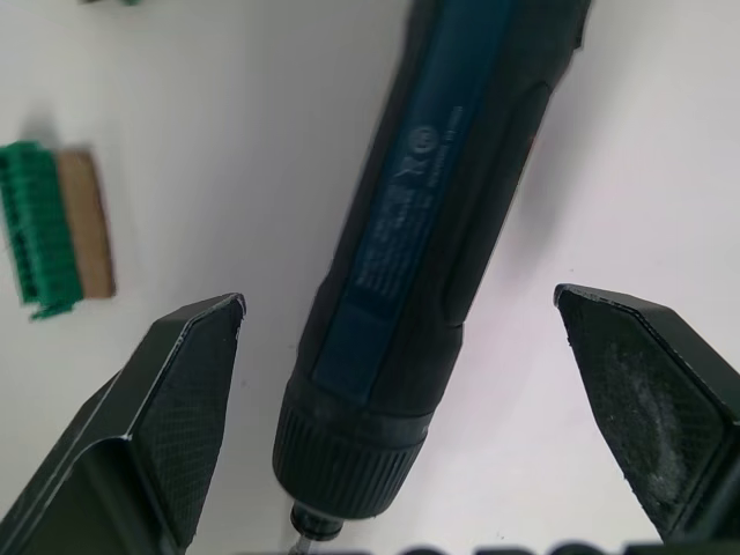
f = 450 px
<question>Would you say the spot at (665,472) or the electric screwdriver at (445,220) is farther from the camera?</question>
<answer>That's the electric screwdriver at (445,220).</answer>
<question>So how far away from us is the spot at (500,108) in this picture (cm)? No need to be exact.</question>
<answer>Somewhere near 9 cm.</answer>
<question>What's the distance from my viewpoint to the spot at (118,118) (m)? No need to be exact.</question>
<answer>Estimated at 0.14 m.</answer>
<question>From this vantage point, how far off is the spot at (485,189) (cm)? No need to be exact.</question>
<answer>About 9 cm.</answer>
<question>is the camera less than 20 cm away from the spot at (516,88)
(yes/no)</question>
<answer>yes</answer>
